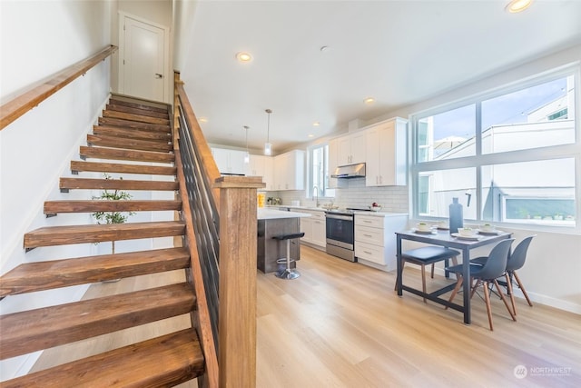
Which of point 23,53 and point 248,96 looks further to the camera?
point 248,96

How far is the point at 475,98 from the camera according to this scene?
10.8 ft

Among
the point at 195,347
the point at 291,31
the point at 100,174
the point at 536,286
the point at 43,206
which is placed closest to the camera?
the point at 195,347

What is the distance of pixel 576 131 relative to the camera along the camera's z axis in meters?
2.46

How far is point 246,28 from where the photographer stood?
2203 millimetres

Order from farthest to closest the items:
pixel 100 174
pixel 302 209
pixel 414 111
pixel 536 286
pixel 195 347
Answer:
pixel 302 209 > pixel 414 111 > pixel 100 174 > pixel 536 286 > pixel 195 347

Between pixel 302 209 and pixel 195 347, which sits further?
pixel 302 209

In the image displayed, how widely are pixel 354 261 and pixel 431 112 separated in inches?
112

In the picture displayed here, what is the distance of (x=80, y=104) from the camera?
2.44 meters

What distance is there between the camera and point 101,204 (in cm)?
187

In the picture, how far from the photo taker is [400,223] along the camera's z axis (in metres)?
3.93

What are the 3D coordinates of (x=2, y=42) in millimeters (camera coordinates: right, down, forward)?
(-1554, -818, 1241)

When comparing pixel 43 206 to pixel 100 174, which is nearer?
pixel 43 206

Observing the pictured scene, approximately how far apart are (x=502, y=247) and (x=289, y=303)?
2.15 meters

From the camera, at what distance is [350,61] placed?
2705 millimetres

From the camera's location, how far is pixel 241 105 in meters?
4.12

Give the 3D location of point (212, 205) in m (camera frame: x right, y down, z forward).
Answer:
(-0.40, 0.06, 1.18)

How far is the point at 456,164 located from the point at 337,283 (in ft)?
8.25

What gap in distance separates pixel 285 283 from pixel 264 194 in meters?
4.67

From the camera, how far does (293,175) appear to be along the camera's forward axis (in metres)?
6.52

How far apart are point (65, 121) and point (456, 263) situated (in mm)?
4704

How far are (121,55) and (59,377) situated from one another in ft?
16.9

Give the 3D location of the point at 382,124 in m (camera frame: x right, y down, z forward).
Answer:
(1.62, -1.22, 4.06)
